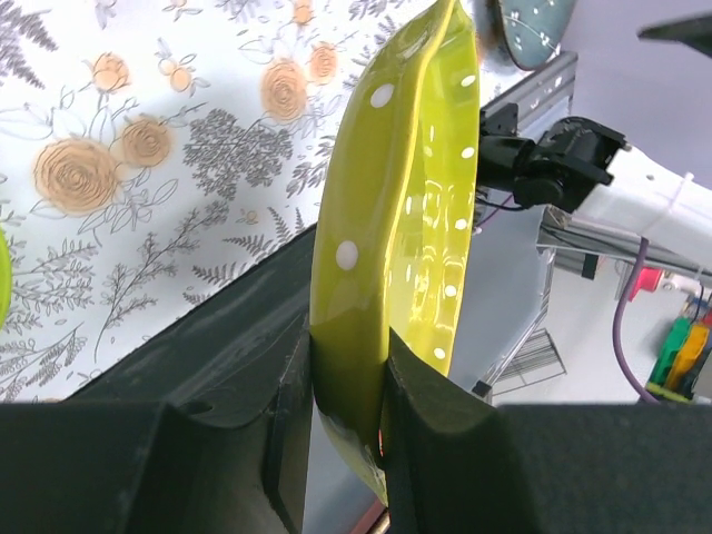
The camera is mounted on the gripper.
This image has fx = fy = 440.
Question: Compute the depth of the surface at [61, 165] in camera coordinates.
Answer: 0.224 m.

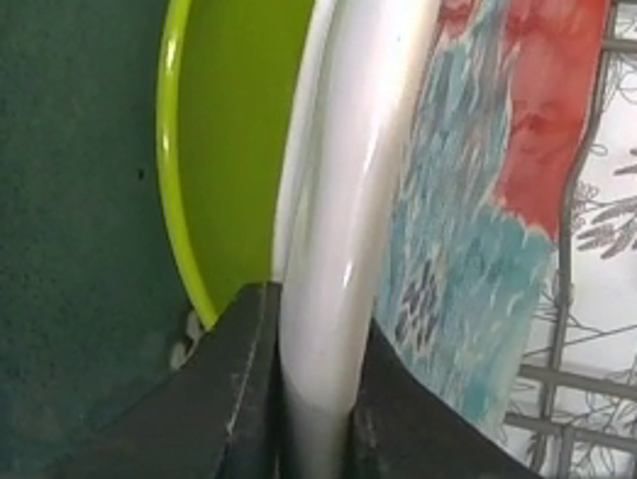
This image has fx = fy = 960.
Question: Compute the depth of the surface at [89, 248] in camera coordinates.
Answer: 0.172 m.

